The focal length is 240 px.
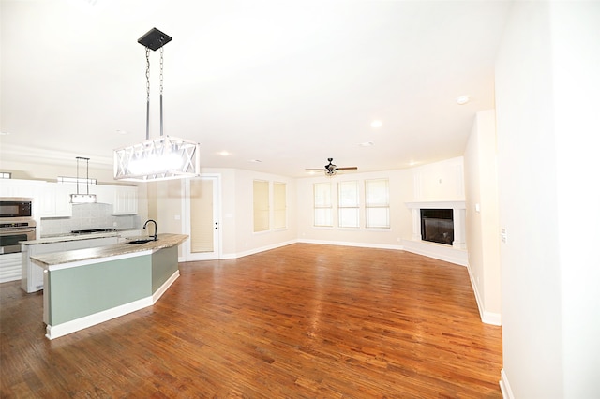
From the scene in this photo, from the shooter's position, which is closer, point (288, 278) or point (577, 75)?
point (577, 75)

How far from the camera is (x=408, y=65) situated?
2012mm

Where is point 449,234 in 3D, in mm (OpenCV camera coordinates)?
(4055, 953, 6527)

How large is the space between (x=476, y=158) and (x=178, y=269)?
6.09 metres

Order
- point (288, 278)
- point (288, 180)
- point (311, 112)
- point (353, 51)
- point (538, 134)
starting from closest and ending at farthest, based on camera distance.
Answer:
1. point (538, 134)
2. point (353, 51)
3. point (311, 112)
4. point (288, 278)
5. point (288, 180)

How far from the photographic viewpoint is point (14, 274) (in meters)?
4.99

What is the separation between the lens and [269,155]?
5527 millimetres

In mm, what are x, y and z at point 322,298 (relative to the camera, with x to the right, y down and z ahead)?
(358, 1607, 3912)

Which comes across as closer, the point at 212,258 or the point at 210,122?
the point at 210,122

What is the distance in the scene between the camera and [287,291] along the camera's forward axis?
423cm

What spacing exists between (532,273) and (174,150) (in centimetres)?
284

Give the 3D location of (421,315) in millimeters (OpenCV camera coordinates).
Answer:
(1642, 1566, 3256)

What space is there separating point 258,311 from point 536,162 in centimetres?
339

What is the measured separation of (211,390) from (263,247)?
6157 millimetres

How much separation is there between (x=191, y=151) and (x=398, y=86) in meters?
2.22

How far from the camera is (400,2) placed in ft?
4.58

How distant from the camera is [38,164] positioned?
5461 mm

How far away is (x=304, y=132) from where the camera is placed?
3.84 m

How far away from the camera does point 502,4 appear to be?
4.62ft

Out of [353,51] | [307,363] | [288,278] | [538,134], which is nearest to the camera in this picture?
[538,134]

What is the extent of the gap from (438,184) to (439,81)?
5113 millimetres

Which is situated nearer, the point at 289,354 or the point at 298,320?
the point at 289,354

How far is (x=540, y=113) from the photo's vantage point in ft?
3.67
